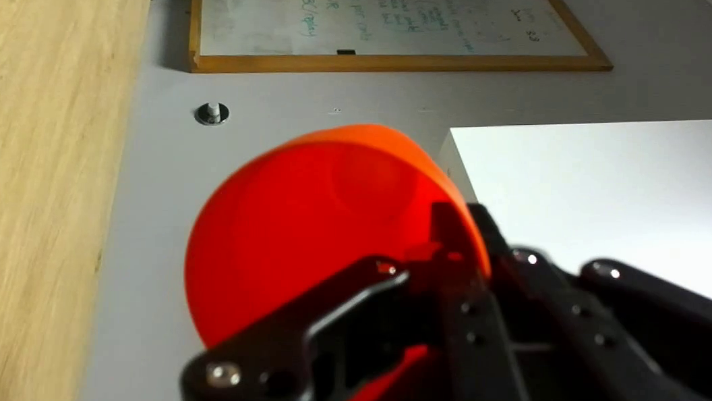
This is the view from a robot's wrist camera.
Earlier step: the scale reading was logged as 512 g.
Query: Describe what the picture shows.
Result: A black gripper is at an orange-red, cup-like object, with a whiteboard, a white box-like object and a wooden surface around it.
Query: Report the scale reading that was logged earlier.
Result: 512 g
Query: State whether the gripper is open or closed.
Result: The gripper looks closed on the rim of the orange-red object.
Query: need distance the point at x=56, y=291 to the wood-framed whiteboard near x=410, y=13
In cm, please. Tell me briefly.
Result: Straight line: 113.7cm.
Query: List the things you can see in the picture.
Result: Orange-red cup-like object, black gripper, whiteboard, white box-like object, wooden surface
